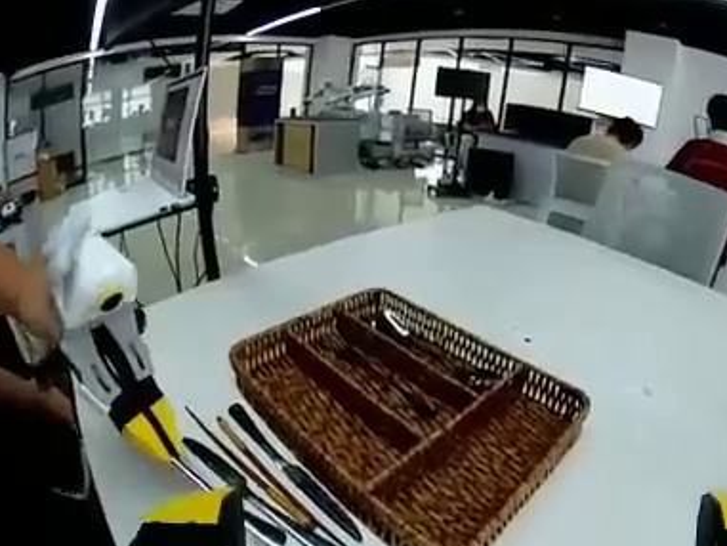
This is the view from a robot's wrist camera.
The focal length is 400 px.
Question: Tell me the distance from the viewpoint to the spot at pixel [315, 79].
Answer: From the viewpoint of this photo, the spot at pixel [315, 79] is 668.2 centimeters away.

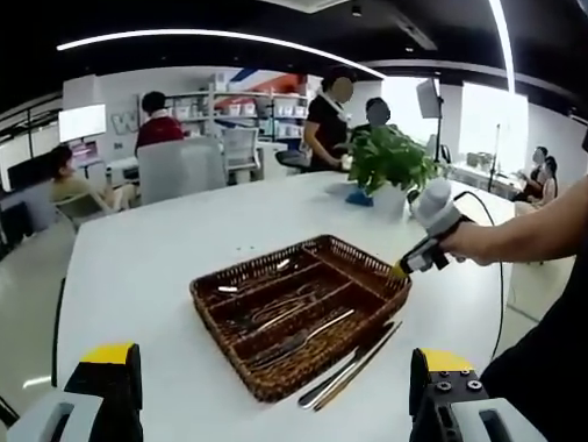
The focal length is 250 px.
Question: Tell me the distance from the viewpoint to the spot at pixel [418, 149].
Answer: From the viewpoint of this photo, the spot at pixel [418, 149] is 72.9 centimeters away.

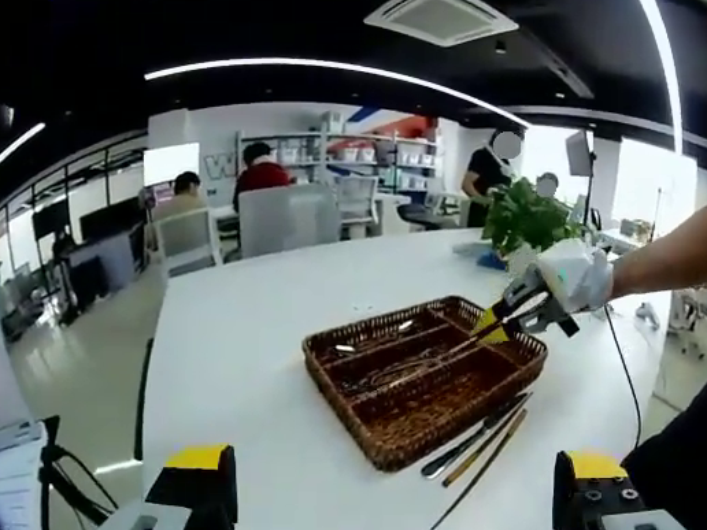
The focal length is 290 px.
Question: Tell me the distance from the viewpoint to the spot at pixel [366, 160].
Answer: From the viewpoint of this photo, the spot at pixel [366, 160] is 565.4 centimeters away.

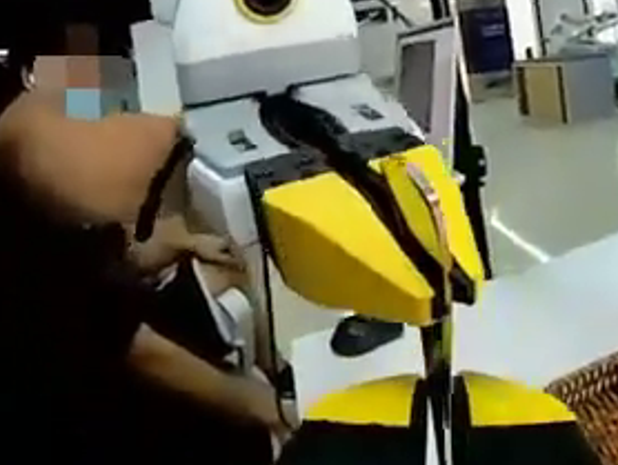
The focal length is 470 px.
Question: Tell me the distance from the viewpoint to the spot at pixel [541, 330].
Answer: From the viewpoint of this photo, the spot at pixel [541, 330] is 51.7 centimeters away.

